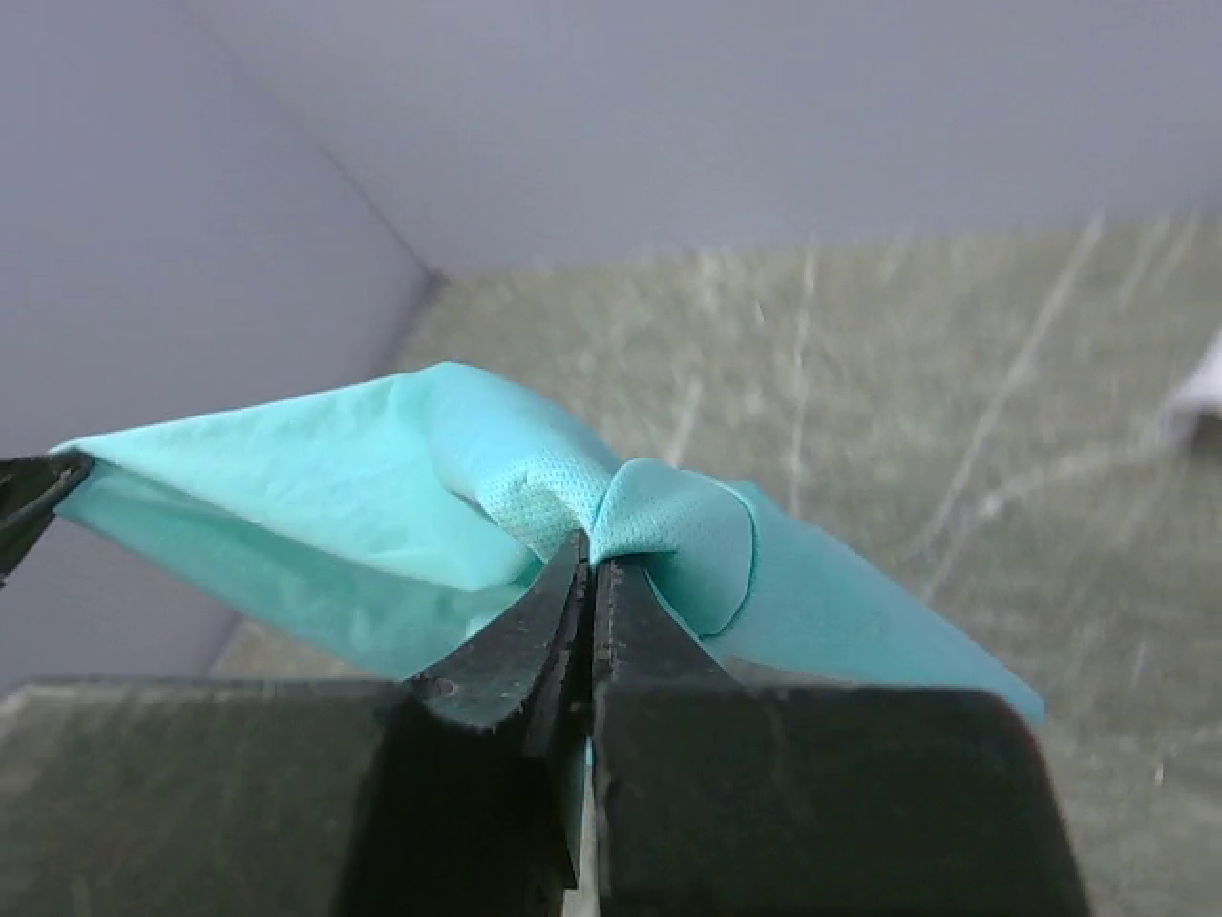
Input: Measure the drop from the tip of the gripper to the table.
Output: I'd estimate 39.4 cm.
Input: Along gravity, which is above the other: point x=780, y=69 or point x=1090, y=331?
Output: Point x=780, y=69 is higher.
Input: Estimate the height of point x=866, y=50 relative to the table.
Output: Its height is 18.6 cm.
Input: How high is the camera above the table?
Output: The camera is at 50.9 cm.
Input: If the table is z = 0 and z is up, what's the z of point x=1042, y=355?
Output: Its height is 0.0 cm.
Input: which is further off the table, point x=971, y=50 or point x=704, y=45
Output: Point x=704, y=45 is higher.
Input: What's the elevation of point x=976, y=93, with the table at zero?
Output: It's 13.3 cm up.
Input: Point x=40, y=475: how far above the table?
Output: Its height is 35.1 cm.
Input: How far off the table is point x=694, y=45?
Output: Its height is 22.2 cm.
